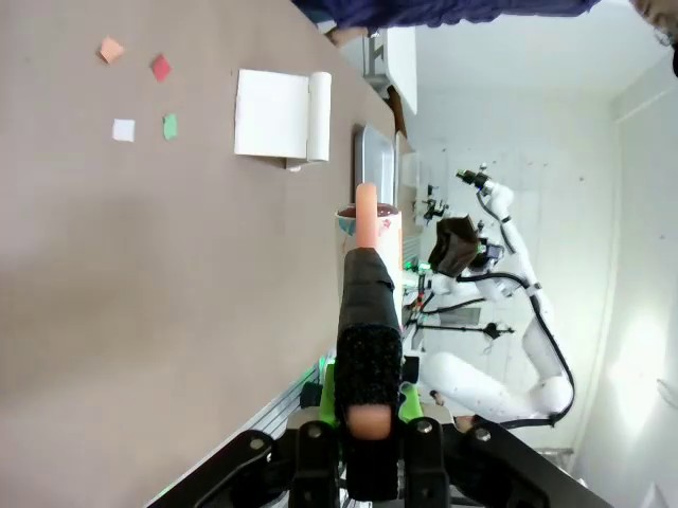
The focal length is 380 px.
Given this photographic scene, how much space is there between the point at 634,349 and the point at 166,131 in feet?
12.715

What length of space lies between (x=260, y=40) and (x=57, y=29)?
0.969ft

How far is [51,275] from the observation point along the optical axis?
0.213 m

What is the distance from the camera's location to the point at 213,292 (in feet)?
1.304

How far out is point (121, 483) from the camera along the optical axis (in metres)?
0.259

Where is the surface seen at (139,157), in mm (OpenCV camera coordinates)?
(-167, -86, 284)

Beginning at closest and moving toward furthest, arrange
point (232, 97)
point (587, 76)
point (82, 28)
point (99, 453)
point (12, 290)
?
point (12, 290)
point (82, 28)
point (99, 453)
point (232, 97)
point (587, 76)

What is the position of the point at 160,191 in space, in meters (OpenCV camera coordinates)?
(-0.158, -0.061, 0.313)

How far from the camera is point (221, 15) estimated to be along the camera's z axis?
35.6 cm

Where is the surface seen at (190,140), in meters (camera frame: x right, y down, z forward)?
(-0.145, -0.116, 0.343)

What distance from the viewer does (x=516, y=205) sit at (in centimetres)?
381.2

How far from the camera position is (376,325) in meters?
0.102

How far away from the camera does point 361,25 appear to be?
2.253 feet

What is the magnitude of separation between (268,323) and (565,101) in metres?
4.285

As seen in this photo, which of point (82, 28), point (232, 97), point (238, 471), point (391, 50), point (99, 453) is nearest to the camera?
point (238, 471)

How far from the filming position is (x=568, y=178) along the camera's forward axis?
3.543 m

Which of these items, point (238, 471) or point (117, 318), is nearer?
point (238, 471)

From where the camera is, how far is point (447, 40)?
2913 mm

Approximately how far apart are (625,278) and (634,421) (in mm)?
1406

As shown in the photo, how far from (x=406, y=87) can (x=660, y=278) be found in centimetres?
273.7

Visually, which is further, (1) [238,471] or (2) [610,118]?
(2) [610,118]

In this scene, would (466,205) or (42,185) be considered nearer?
(42,185)

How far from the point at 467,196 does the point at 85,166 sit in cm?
414.9
